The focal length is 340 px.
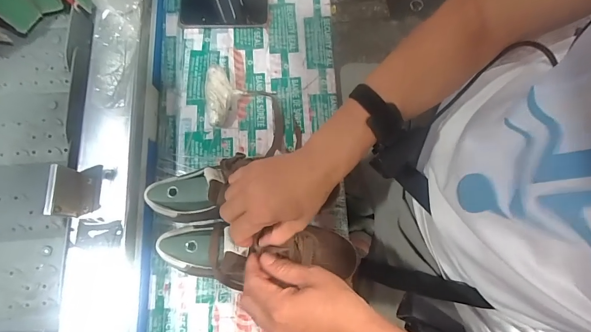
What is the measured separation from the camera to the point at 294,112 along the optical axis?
23.36 inches

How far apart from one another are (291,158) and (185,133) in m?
0.280

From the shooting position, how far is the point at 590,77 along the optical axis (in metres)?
0.235

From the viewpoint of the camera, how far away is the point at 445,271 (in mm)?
471

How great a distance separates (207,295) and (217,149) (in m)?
0.237

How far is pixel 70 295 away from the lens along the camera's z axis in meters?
0.454

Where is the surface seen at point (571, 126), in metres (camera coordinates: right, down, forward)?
(0.209, -0.030, 0.255)

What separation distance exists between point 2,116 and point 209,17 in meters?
0.478

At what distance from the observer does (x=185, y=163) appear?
57.0cm

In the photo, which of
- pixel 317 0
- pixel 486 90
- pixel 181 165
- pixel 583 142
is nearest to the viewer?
pixel 583 142

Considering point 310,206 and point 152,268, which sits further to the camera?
point 152,268

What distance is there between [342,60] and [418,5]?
0.409 m

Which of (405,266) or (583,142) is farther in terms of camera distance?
(405,266)

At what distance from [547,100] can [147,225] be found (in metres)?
0.525

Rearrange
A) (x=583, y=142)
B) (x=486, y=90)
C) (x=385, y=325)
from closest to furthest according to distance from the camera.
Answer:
(x=583, y=142) < (x=385, y=325) < (x=486, y=90)

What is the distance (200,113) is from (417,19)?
3.934 feet

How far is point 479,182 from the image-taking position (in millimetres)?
345

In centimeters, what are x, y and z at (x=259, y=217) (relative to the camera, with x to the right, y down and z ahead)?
(-4.0, 5.6, 37.1)

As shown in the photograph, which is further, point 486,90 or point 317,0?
point 317,0

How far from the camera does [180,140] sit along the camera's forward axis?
582 mm

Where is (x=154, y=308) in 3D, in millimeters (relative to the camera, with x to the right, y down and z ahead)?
(-217, 219, 517)

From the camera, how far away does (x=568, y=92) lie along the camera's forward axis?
254 millimetres

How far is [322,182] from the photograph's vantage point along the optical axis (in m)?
0.379
